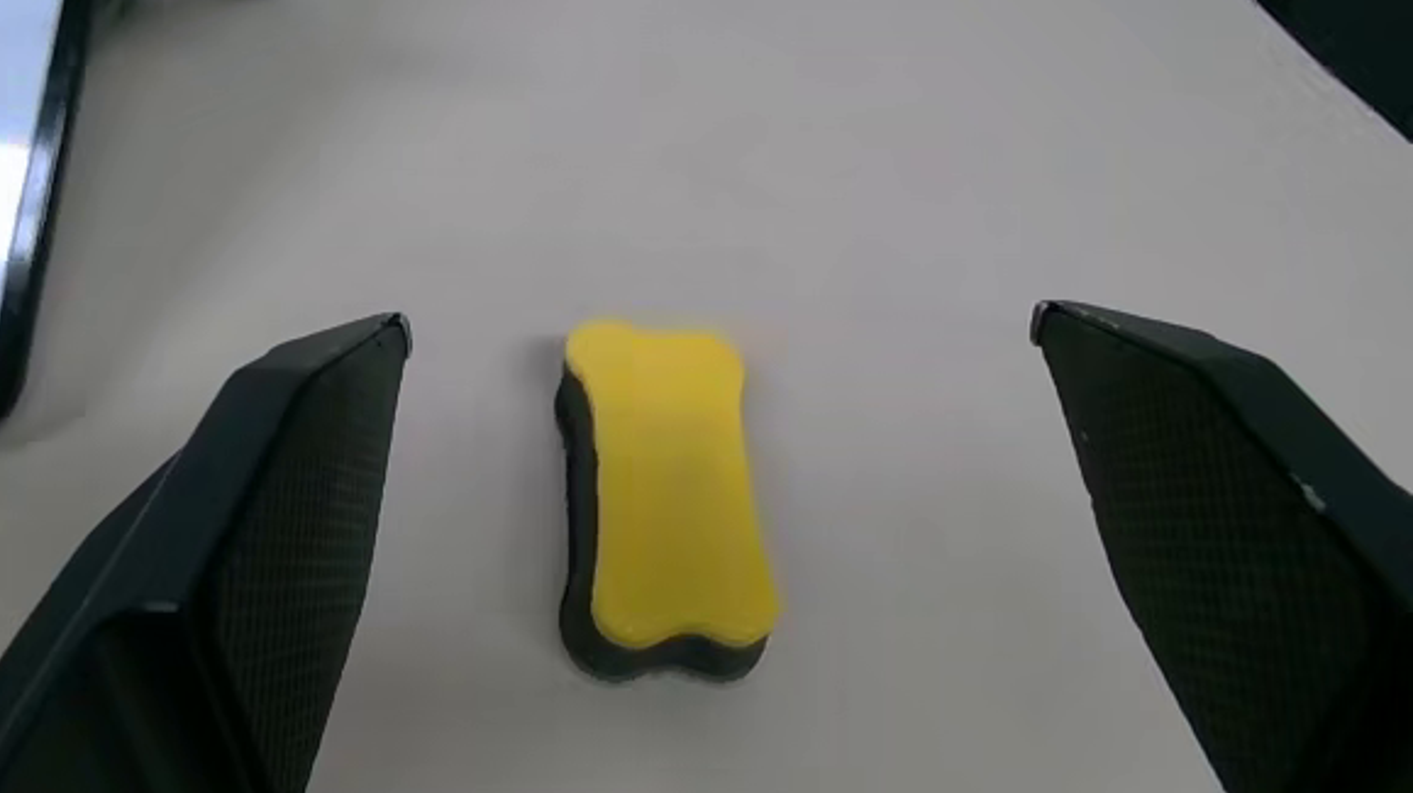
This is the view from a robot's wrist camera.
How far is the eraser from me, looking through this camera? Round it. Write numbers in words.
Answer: Seven inches
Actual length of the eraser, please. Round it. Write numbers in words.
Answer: Three inches
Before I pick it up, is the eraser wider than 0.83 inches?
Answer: Yes
